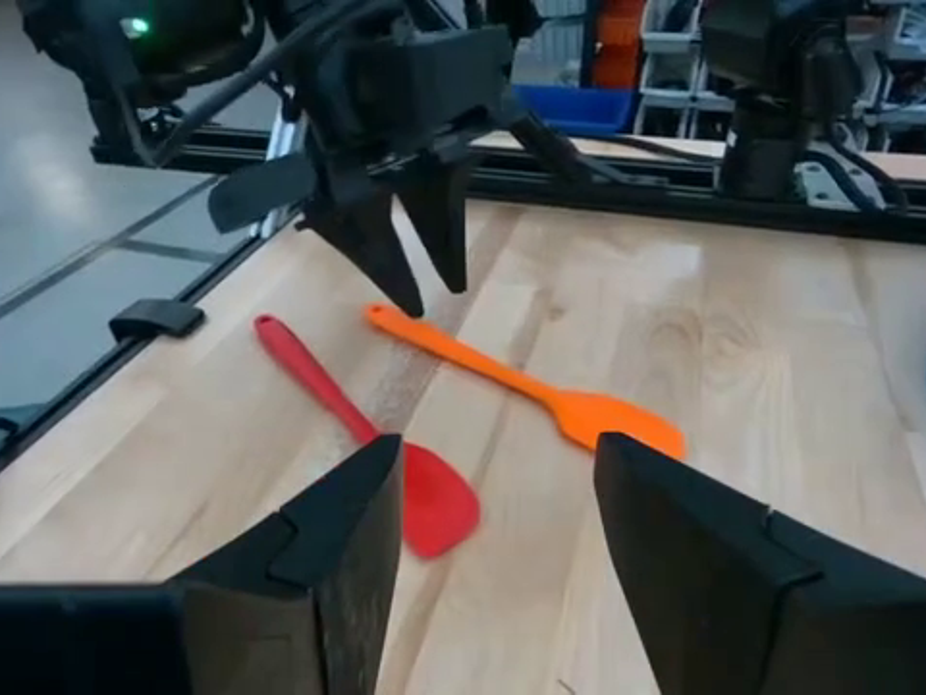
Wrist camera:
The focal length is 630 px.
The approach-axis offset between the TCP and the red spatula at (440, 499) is 144 mm.
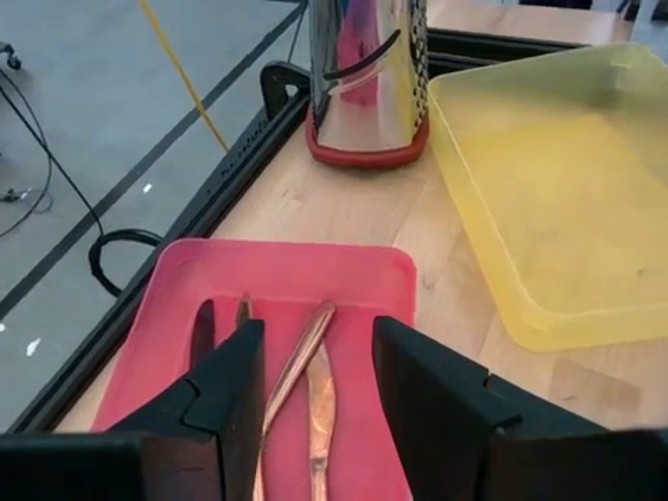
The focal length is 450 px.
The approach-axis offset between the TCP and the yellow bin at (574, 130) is 346 mm.
